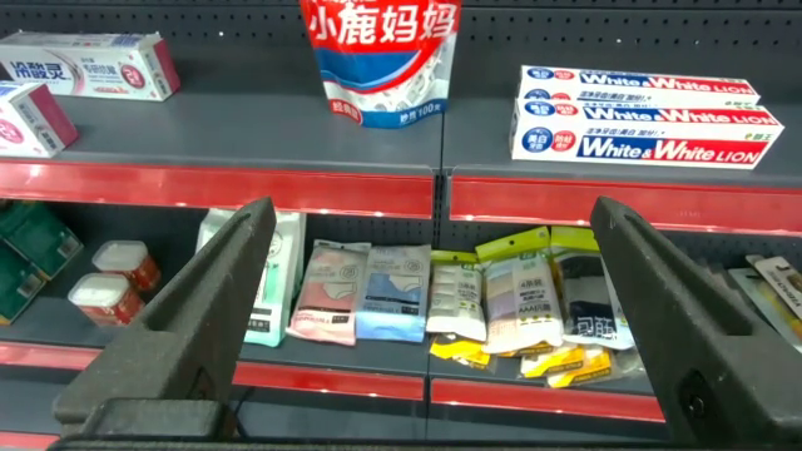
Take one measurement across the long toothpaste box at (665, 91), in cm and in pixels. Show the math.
Actual span: about 20.9 cm
Edge pixels: (520, 82), (759, 97)
Span in the image = sqrt((759 - 520)^2 + (97 - 82)^2) = 239 px
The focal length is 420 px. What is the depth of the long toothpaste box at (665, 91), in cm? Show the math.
Depth = focal length * actual span / span in the image = 420 * 20.9 / 239 = 36.7 cm
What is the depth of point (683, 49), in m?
0.565
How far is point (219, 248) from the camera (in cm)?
10.4
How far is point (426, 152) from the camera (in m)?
0.386
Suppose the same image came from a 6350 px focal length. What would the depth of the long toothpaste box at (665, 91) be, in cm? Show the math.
Depth = focal length * actual span / span in the image = 6350 * 20.9 / 239 = 555.3 cm
